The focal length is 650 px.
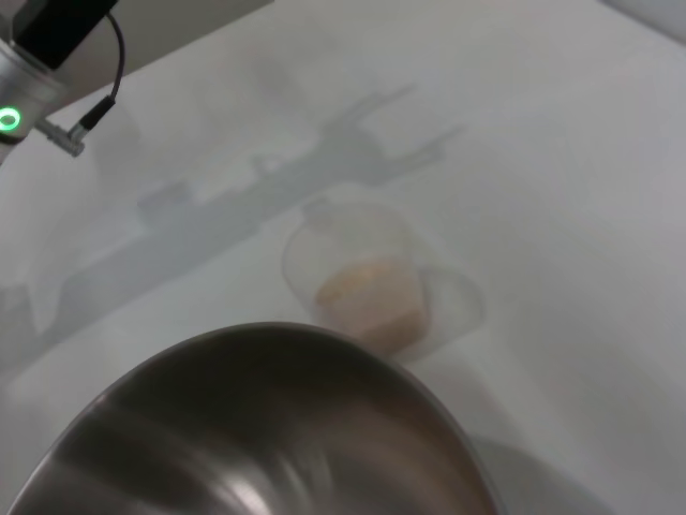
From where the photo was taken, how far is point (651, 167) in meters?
0.417

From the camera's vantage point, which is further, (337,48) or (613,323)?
(337,48)

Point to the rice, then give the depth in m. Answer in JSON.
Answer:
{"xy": [370, 302], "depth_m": 0.346}

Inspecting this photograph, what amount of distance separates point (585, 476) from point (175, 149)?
413 millimetres

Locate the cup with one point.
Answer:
(375,279)

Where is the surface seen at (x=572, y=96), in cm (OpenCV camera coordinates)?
(16.2, -11.9, 47.7)

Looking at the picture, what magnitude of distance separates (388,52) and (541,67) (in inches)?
5.34

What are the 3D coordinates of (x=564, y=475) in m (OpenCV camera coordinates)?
(0.101, 0.103, 0.310)

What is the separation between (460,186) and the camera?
1.471 feet

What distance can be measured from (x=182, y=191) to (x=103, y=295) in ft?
0.346

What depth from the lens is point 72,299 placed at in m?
0.474

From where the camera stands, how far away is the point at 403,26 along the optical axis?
0.591 m

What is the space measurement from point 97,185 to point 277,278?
218 mm

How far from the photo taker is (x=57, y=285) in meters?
0.488

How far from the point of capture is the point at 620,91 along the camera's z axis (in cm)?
46.8

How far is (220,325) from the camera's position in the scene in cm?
42.3

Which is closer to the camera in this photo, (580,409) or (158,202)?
(580,409)

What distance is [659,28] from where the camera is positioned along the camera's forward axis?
50.2cm
